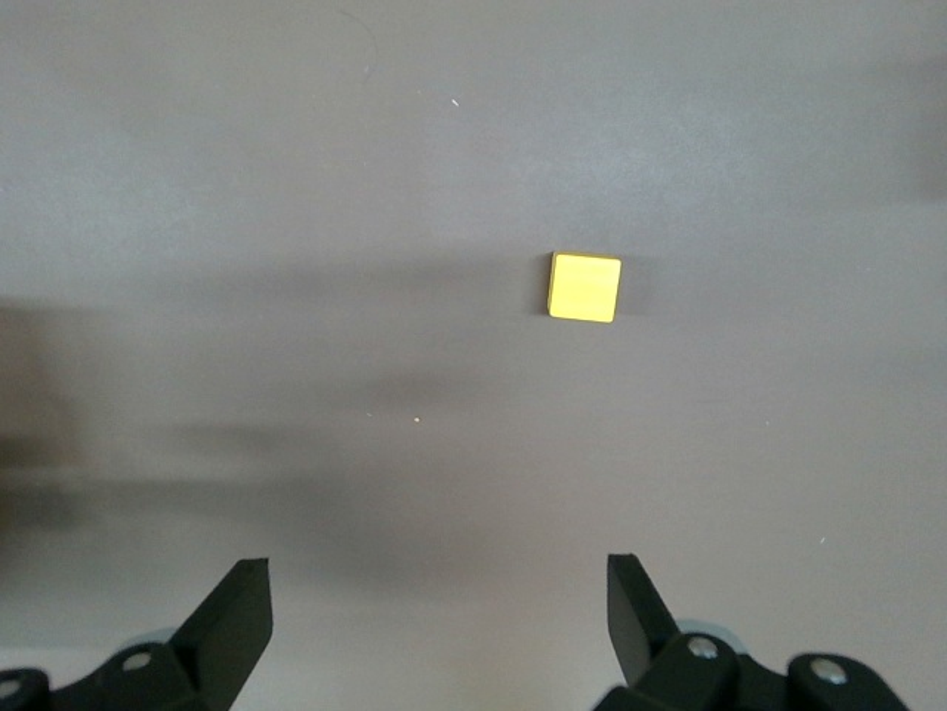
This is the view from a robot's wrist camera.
For the yellow block, the width is 51 mm.
The camera sees the yellow block at a depth of 444 mm.
